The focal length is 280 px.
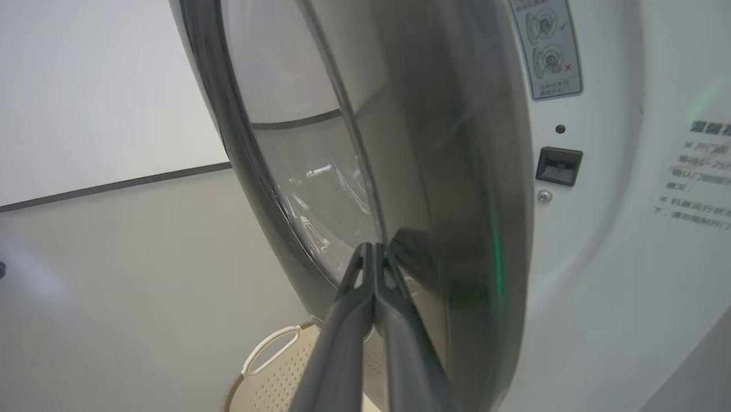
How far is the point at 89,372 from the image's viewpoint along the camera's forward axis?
57.3 centimetres

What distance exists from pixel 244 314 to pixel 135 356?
9.36 inches

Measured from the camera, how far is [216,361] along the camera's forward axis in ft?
1.88

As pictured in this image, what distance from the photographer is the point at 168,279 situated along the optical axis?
2.655 ft

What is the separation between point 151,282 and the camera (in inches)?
31.77

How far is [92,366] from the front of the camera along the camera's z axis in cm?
58.7

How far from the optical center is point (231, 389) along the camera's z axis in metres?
0.41

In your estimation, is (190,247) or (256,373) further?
(190,247)

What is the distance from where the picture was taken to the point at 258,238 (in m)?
0.93

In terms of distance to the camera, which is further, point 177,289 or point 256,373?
point 177,289

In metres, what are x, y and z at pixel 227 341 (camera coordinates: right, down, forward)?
(-0.301, 0.297, 0.613)

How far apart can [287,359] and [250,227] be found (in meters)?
0.61

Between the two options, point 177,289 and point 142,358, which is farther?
point 177,289

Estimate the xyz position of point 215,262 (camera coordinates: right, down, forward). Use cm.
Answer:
(-45.1, 17.1, 84.6)

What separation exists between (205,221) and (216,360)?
626 millimetres

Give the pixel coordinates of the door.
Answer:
[446,171]

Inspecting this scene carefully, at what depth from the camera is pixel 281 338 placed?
1.529 ft

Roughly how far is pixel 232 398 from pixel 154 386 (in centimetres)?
26.7
